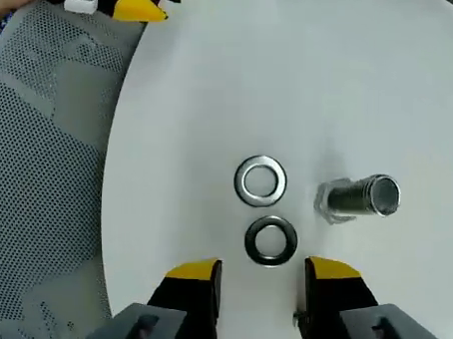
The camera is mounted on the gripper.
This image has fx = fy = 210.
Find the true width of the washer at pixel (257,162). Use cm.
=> 3.5
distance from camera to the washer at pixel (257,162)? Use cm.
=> 14.9
